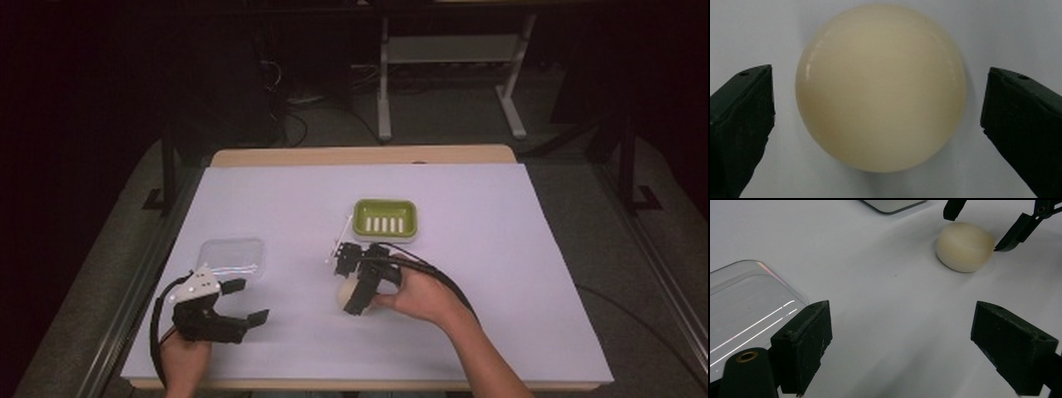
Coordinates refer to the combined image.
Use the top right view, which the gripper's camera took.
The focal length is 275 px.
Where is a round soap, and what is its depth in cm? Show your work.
Position in the image: (881, 85)
Endpoints: (796, 88), (966, 88)
Size in the image = 966 - 796 = 170 px
Actual size: about 6.4 cm
Depth = focal length * actual size / size in the image = 275 * 6.4 / 170 = 10.4 cm
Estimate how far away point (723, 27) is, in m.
0.14
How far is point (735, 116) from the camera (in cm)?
6.7
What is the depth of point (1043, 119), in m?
0.07
